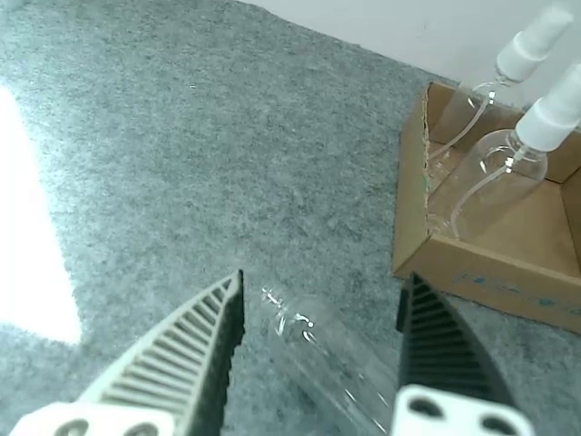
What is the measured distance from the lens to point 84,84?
1.169ft

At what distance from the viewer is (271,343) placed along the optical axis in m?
0.269

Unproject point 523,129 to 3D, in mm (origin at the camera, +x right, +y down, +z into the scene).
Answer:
(145, -59, 255)

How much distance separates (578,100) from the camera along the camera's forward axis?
8.81 inches

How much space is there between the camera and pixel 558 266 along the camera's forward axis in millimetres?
370

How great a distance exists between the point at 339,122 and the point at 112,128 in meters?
0.206

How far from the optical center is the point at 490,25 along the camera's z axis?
0.474 meters

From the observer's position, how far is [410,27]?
0.494 meters

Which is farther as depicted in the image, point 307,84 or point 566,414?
point 307,84

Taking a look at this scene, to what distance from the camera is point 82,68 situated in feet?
1.203

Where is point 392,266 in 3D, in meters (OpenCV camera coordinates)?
(0.081, 0.034, 0.325)

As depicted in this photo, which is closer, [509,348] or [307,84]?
[509,348]

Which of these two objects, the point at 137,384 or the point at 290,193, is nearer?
the point at 137,384

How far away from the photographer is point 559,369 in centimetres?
29.9

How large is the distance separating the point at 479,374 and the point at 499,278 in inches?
8.90

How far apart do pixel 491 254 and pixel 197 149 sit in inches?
9.49

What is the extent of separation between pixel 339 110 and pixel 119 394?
14.44 inches

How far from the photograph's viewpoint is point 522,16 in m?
0.463

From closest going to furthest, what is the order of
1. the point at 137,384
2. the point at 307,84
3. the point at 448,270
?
1. the point at 137,384
2. the point at 448,270
3. the point at 307,84

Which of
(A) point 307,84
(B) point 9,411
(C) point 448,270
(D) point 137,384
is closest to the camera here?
(D) point 137,384

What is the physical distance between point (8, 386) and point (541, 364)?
34.4 cm

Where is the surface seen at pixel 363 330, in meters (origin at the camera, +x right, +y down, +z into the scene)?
(0.052, 0.075, 0.289)

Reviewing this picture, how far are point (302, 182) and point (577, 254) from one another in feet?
0.878
